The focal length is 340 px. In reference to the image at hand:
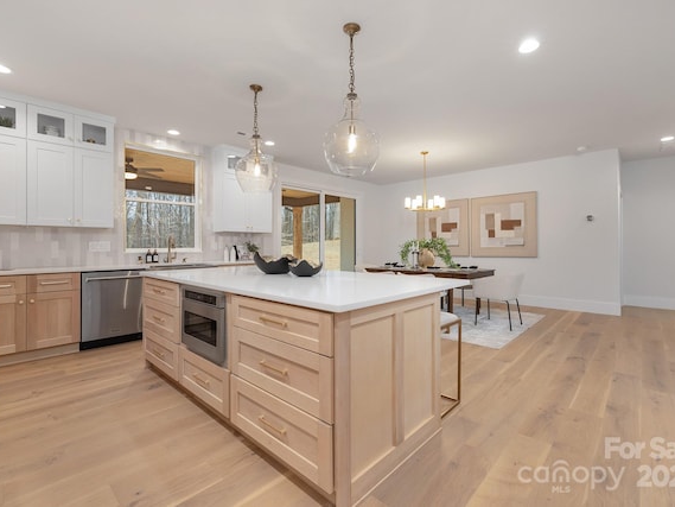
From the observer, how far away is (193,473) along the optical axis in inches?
66.5

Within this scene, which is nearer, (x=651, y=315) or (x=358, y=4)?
(x=358, y=4)

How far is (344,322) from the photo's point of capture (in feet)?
4.48

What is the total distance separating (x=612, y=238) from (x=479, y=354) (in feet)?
11.8

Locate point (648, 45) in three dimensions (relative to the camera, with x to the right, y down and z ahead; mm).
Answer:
(2282, -1522, 2418)

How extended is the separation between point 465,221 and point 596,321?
2.78m

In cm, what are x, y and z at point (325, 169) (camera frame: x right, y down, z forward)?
(-22, -163, 659)

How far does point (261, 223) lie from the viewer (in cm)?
550

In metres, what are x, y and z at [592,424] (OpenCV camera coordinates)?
(1.56, 1.05, 2.03)

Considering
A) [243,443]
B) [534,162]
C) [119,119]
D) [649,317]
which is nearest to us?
[243,443]

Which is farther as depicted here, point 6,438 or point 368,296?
point 6,438

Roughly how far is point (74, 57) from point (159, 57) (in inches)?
26.7

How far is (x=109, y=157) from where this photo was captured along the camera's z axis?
4022mm

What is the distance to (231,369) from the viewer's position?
194 centimetres

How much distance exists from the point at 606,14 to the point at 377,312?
243cm

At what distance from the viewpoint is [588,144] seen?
4837mm

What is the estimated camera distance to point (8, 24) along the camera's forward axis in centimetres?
235

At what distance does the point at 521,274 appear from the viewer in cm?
442

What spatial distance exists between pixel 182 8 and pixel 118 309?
3.11 meters

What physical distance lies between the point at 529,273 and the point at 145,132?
643cm

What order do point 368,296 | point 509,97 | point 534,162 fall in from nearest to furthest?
point 368,296
point 509,97
point 534,162

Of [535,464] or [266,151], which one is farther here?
[266,151]

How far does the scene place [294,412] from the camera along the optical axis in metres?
1.53
